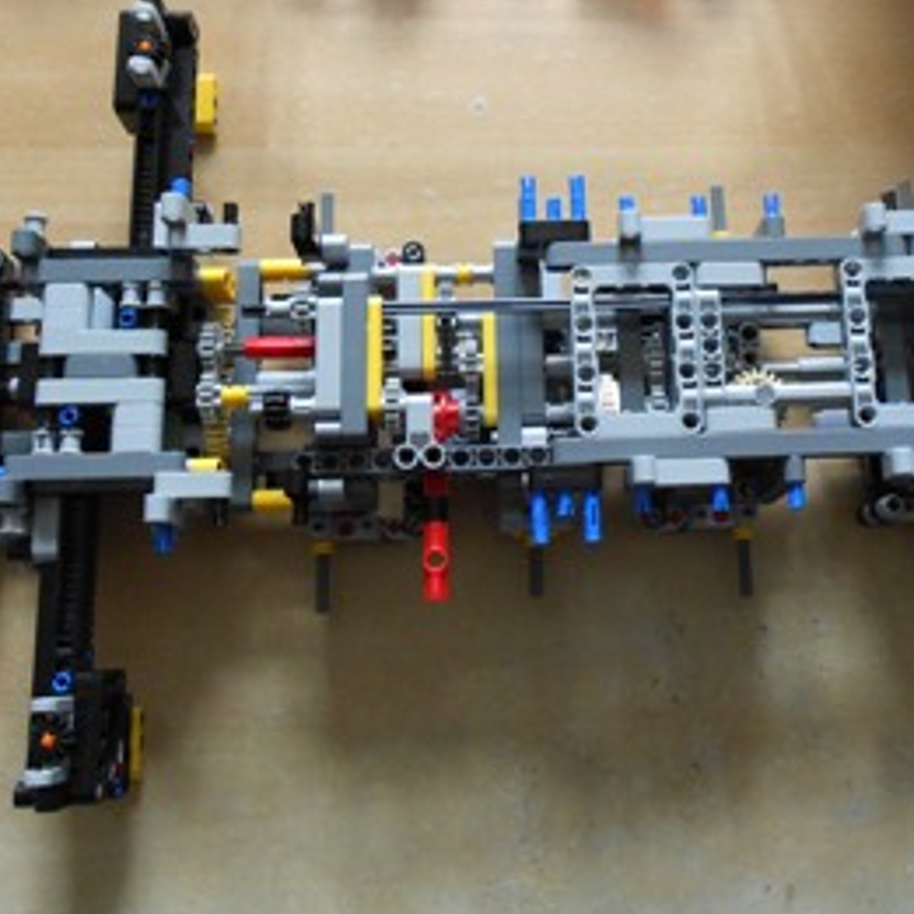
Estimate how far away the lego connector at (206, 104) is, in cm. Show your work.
Edge pixels: (207, 71), (206, 137)
Actual size ≈ 2.5 cm
Apparent size = √((207 - 206)² + (137 - 71)²) = 66 px
Focal length ≈ 1180 px
Depth = focal length × actual size / apparent size = 1180 × 2.5 / 66 = 44.7 cm
